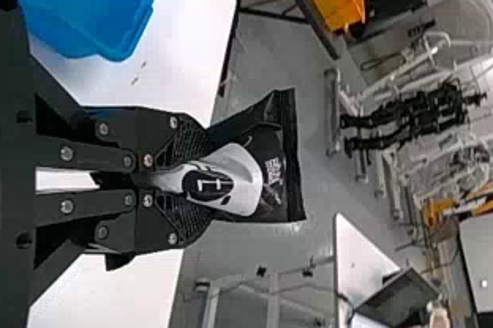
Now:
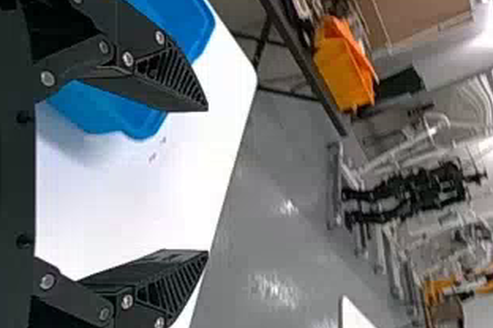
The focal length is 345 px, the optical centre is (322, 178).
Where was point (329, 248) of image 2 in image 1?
[329, 174]
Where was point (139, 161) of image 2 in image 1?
[122, 85]
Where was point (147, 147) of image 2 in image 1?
[128, 71]
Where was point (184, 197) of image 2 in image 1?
hidden
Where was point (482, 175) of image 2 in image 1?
[481, 96]
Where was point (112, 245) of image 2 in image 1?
hidden
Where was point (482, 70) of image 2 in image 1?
out of view
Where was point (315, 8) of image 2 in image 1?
out of view
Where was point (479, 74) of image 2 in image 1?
out of view
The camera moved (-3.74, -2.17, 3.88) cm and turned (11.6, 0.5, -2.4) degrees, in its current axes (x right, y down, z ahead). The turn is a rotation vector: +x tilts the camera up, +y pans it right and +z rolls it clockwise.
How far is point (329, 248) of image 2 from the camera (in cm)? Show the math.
In image 1: (329, 174)
Lens distortion: small
Corrected for the turn = (329, 174) rotated by (-11.6, -0.5, 2.4) degrees = (325, 245)
Parallax in x = 325 − 329 = -4 px, too small to triangulate
Depth by eye ≈ 293.3 cm
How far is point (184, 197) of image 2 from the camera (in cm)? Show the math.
In image 1: hidden, so can't triangulate
Depth by eye ≈ 48.8 cm
